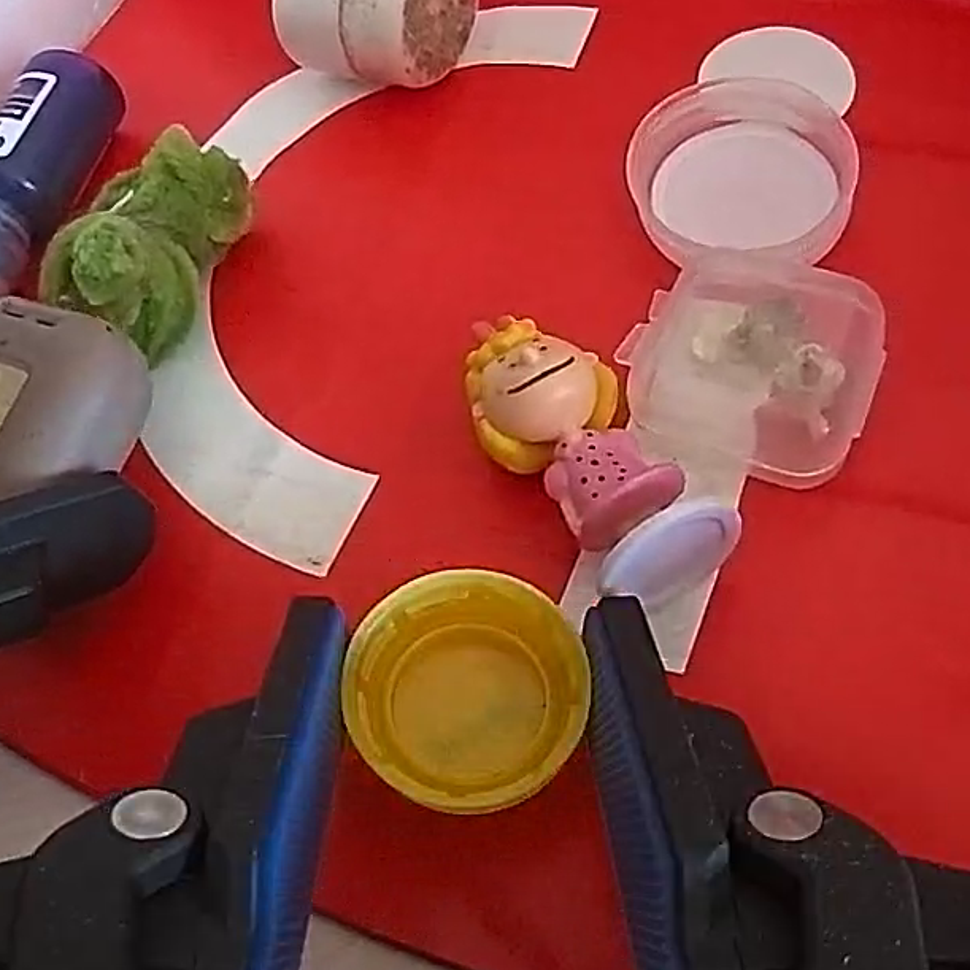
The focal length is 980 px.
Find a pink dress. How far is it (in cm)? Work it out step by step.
Location: (602, 478)
Opposite edges: (578, 432), (640, 521)
Size in the image = √((640 - 578)² + (521 - 432)²) = 108 px
Physical size ≈ 1.5 cm
Distance from the camera = focal length · physical size / size in the image = 980 · 1.5 / 108 = 13.6 cm
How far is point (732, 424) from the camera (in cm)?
13.7
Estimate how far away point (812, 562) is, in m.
0.130
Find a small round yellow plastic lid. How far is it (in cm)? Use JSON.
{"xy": [461, 672], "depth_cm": 12.0}
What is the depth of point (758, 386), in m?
0.138
